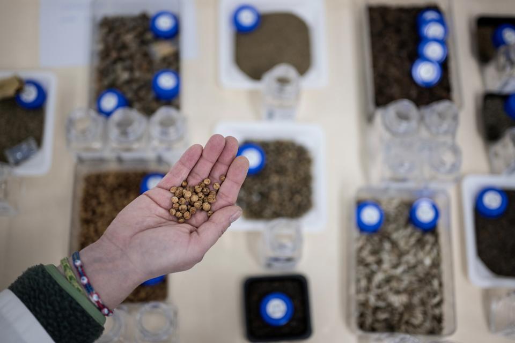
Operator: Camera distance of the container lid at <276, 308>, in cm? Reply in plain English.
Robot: I'd say 84.0 centimeters.
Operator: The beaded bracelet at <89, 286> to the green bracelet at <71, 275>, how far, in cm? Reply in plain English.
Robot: The distance is about 2.1 centimeters.
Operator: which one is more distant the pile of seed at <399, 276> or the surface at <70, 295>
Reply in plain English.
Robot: That's the pile of seed at <399, 276>.
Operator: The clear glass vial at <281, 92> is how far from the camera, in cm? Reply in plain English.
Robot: Maybe 92.1 centimeters.
